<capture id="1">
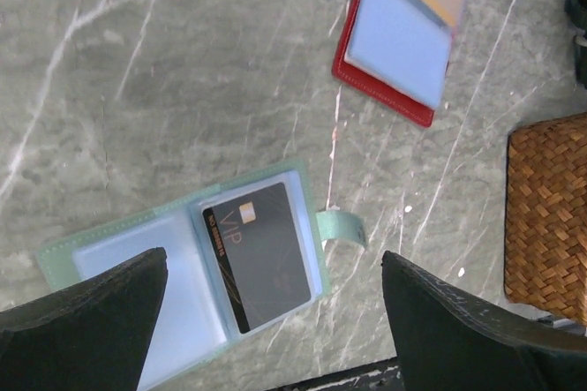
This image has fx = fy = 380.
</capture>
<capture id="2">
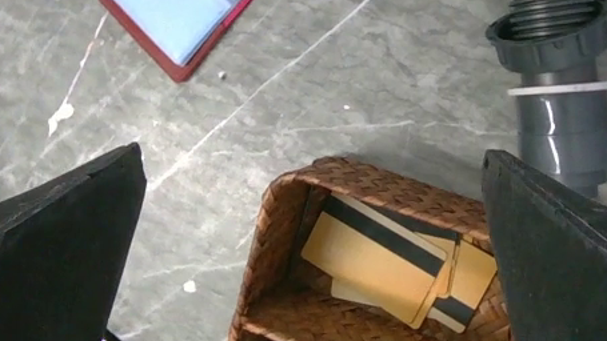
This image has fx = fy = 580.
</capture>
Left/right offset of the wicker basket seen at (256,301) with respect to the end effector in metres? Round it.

left 0.04 meters

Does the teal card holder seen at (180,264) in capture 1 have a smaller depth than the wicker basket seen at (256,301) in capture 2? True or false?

true

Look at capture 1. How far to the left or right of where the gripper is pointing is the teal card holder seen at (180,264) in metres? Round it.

left 0.06 meters

